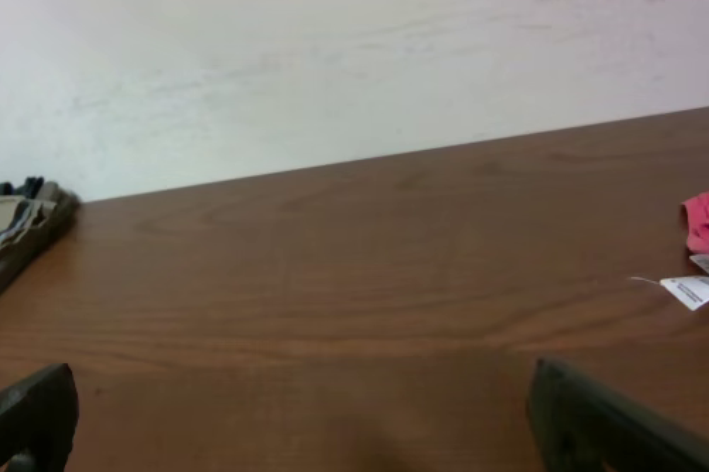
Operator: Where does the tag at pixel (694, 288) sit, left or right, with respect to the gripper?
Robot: Right
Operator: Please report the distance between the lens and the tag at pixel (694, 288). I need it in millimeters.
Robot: 303mm
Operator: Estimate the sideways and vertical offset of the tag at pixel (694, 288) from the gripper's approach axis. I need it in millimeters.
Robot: 263mm to the right, 90mm down
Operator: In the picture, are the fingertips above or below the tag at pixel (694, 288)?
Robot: Below
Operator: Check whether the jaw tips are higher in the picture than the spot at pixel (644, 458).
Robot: Yes
